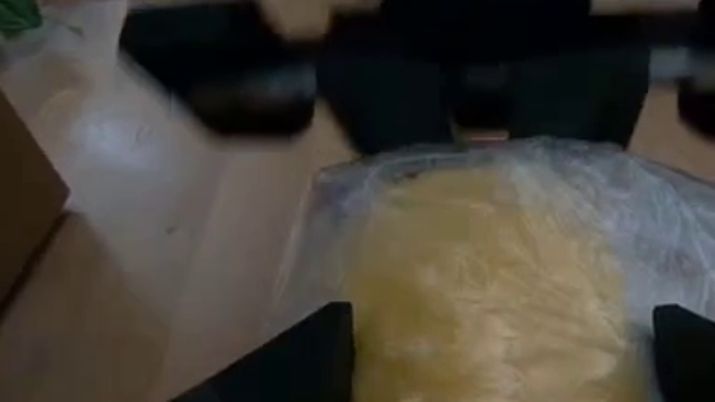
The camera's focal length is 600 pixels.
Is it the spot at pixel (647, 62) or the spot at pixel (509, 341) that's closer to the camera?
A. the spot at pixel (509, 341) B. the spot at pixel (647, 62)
A. the spot at pixel (509, 341)
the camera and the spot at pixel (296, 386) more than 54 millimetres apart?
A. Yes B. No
A. Yes
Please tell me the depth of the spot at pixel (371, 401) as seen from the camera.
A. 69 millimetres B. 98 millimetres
B. 98 millimetres
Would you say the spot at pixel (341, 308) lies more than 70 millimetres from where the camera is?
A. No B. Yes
B. Yes
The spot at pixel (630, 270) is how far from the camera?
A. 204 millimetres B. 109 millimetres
B. 109 millimetres
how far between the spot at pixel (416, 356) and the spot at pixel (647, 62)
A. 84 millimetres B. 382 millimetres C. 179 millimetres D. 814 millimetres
A. 84 millimetres
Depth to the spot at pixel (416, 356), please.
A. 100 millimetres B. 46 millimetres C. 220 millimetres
A. 100 millimetres
